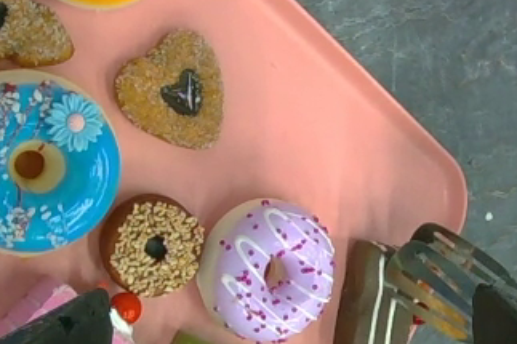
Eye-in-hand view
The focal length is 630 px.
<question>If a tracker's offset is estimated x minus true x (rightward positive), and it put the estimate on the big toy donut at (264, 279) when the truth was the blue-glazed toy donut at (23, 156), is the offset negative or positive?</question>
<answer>positive</answer>
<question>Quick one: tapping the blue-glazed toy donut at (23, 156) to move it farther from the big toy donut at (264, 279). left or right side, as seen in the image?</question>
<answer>right</answer>
